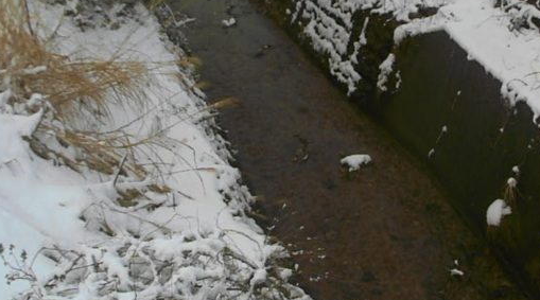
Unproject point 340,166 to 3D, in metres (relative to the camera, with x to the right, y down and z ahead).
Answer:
(0.46, 0.11, 4.20)

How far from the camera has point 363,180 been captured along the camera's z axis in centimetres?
408

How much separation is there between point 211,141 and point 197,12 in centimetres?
224

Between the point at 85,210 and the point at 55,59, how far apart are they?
111 centimetres

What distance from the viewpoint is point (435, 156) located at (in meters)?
3.95

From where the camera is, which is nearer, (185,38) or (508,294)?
(508,294)

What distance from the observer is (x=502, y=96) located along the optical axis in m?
3.32

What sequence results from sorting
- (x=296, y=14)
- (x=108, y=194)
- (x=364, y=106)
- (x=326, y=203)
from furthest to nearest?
(x=296, y=14)
(x=364, y=106)
(x=326, y=203)
(x=108, y=194)

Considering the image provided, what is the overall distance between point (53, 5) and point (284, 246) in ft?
9.06

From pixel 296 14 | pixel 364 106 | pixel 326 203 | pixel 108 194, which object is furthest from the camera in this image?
pixel 296 14

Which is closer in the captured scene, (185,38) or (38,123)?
(38,123)

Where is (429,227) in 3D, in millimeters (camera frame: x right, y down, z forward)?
(920, 450, 3698)

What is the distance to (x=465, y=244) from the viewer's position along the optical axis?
3.55 metres

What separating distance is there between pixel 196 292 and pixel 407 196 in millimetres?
1889

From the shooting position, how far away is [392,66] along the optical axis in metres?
4.38

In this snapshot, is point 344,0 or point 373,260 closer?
point 373,260

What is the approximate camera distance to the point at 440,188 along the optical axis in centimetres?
393

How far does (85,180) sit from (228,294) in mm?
1243

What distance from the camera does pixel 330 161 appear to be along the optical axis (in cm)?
426

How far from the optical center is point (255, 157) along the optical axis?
434cm

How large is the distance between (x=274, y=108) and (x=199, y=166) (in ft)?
3.95

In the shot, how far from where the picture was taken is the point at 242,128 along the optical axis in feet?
15.1

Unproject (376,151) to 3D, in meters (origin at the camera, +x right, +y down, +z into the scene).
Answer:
(0.71, 0.01, 4.33)
